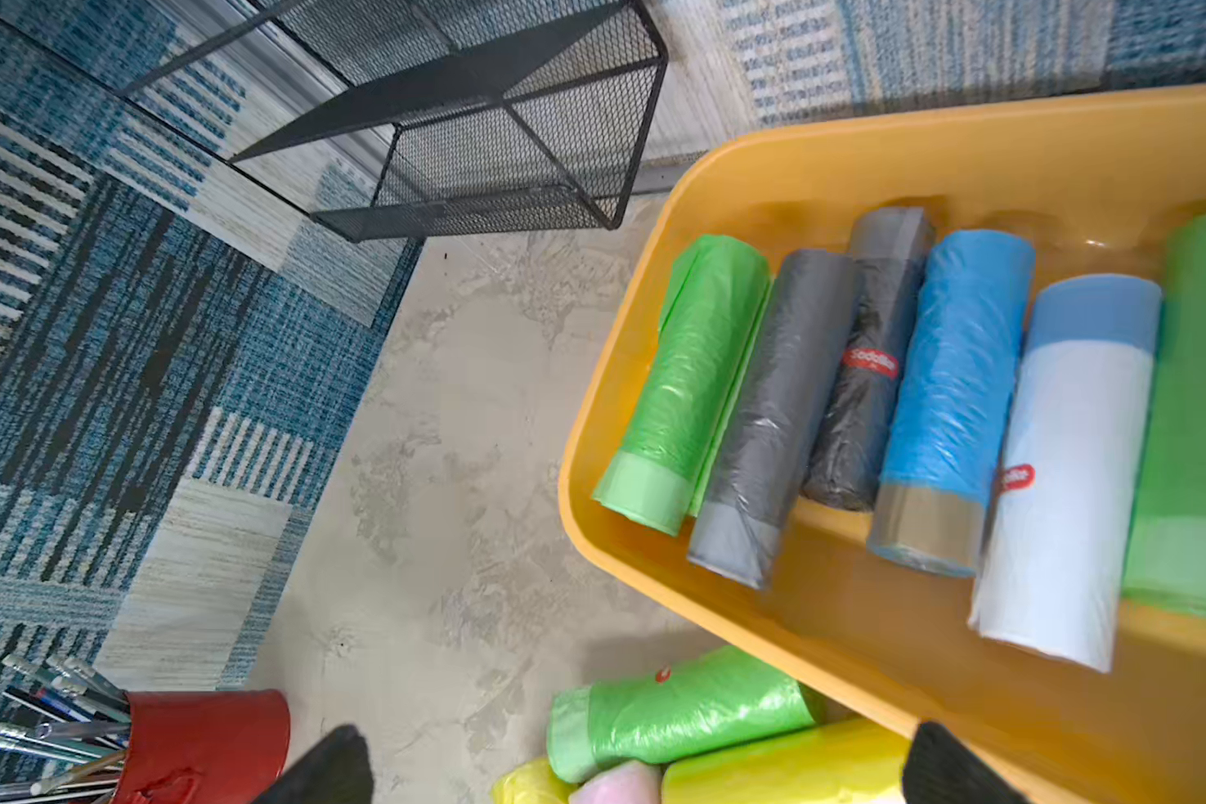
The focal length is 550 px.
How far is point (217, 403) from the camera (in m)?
0.555
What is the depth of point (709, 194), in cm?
34.1
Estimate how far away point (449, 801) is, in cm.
38.0
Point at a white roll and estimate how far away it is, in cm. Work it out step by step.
Location: (1044, 607)
Endpoints: (1039, 651), (1093, 276)
Size in pixels = √((1093 - 1039)² + (651 - 276)²) = 379 px
Actual size ≈ 14.6 cm
Depth = focal length · actual size / size in pixels = 550 · 14.6 / 379 = 21.2 cm
